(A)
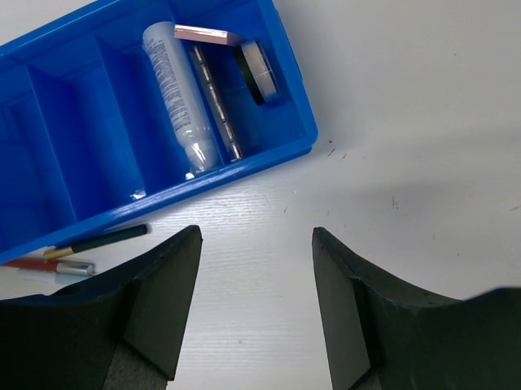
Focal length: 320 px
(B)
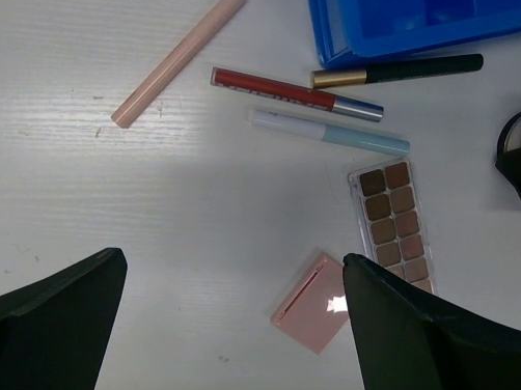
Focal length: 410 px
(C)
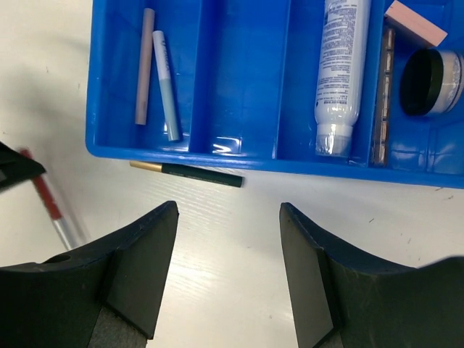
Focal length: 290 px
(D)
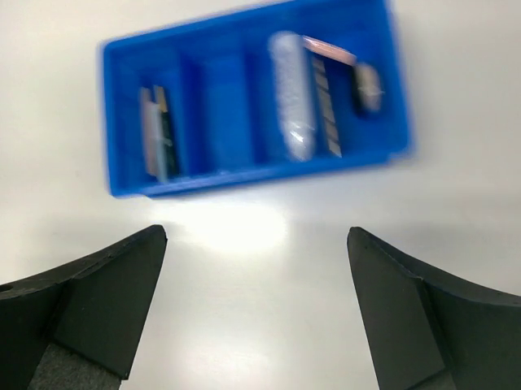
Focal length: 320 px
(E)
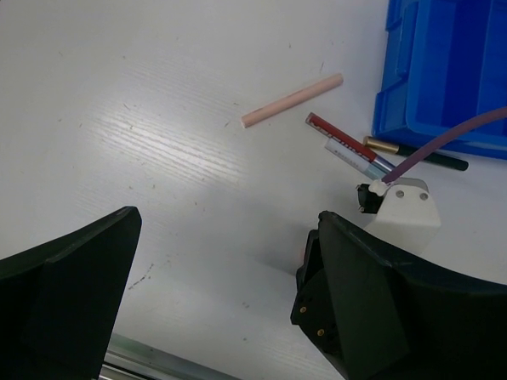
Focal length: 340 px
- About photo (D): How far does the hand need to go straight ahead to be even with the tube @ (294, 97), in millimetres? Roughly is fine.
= 249
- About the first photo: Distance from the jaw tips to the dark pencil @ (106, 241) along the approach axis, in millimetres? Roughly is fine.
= 114
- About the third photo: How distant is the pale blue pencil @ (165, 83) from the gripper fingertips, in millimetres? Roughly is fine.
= 216
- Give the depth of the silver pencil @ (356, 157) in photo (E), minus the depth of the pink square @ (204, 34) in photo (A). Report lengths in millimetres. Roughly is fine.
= 105
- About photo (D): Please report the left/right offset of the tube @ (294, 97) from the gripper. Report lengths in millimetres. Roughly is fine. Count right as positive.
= +36
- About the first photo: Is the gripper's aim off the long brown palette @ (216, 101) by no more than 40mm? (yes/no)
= No.
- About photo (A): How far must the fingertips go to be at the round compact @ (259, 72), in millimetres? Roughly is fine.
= 198
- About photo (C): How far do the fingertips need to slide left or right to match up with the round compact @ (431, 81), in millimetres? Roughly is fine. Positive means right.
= +172
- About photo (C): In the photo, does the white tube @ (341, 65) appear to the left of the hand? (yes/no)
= No.
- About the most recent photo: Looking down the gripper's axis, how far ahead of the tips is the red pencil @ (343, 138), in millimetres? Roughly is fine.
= 205
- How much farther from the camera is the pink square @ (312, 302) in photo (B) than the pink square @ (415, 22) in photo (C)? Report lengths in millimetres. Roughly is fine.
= 105
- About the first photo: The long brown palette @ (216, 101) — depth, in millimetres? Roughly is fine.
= 309
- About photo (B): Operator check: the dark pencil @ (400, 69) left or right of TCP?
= right
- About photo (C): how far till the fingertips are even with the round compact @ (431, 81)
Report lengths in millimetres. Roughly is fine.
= 137
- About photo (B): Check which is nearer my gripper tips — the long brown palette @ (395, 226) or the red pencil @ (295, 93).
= red pencil
